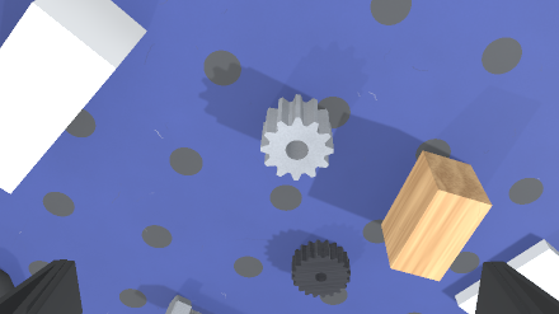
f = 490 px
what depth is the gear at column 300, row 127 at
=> Looks like 20 centimetres.
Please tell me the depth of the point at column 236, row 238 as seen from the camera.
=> 27 centimetres or so.
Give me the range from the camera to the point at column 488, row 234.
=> 26 centimetres or so.
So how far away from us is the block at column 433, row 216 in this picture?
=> About 22 centimetres from the camera.
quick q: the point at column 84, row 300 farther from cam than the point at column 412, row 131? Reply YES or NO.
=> YES
